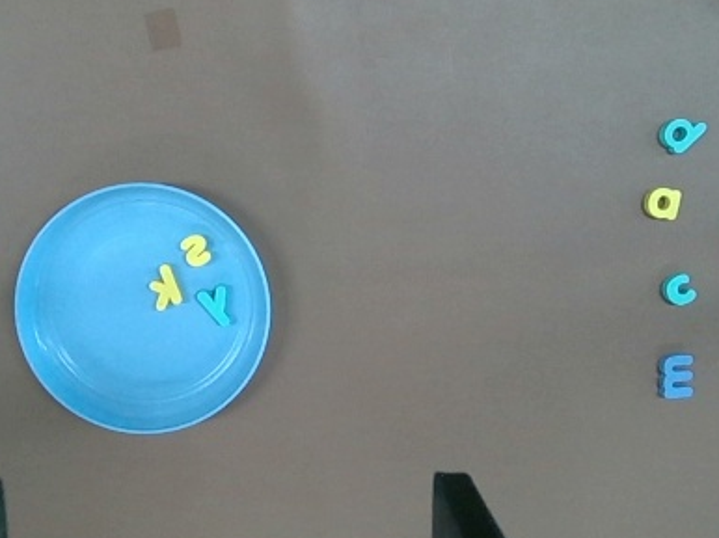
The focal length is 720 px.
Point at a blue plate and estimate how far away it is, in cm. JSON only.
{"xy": [140, 293], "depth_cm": 57.5}
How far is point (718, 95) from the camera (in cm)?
56.7
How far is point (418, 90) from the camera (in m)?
0.565
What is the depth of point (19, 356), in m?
0.585
